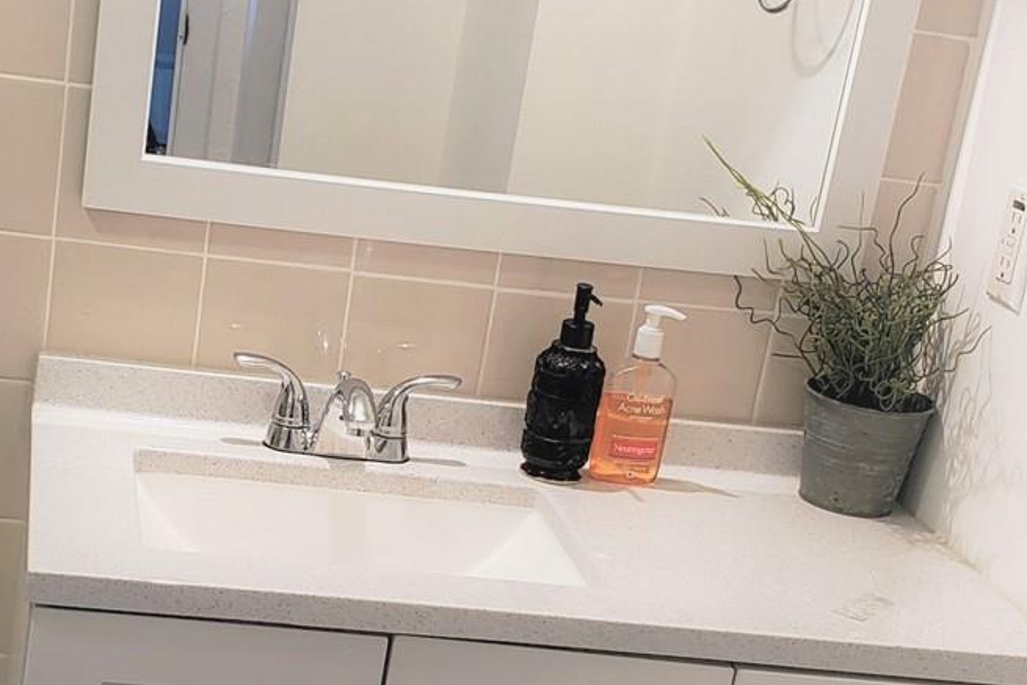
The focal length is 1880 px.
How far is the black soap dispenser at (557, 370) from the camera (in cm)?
191.1
